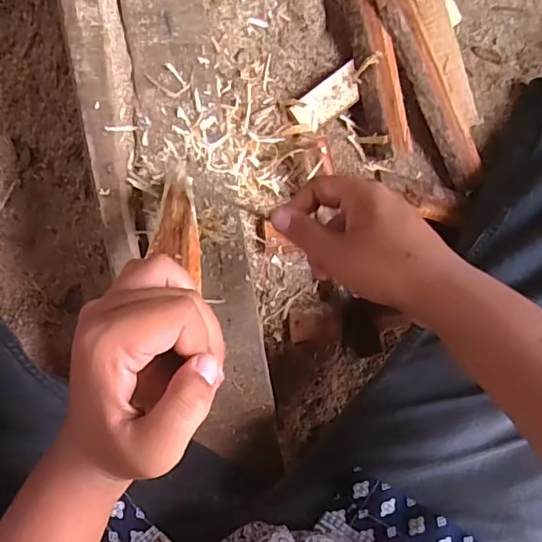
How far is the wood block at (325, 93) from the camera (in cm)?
58.2
